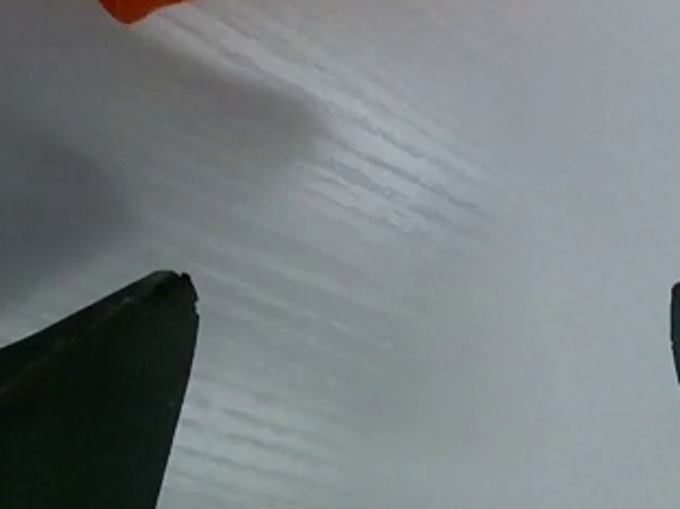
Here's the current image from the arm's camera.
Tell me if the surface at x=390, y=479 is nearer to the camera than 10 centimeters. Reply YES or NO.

NO

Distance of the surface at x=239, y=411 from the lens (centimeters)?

About 19.5 centimeters

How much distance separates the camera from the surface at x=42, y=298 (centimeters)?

About 16.8 centimeters

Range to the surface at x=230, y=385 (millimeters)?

About 192 millimeters

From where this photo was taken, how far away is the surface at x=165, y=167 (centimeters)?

About 17.0 centimeters

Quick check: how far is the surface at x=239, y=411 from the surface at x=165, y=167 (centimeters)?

About 5.8 centimeters

